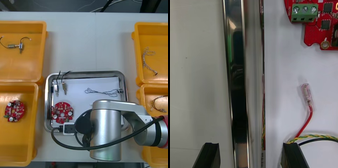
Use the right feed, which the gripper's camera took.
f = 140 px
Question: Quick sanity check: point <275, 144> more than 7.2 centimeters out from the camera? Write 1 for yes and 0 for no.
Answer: 1

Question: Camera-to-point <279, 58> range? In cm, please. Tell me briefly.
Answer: Around 11 centimeters.

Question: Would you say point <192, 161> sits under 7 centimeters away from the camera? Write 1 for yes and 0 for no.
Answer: 0

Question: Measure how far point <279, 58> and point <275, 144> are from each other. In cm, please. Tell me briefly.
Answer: It comes to 8 centimeters.

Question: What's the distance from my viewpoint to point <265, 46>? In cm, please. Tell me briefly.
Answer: Its depth is about 11 centimeters.

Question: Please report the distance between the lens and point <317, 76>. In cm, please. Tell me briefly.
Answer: 11 centimeters, roughly.

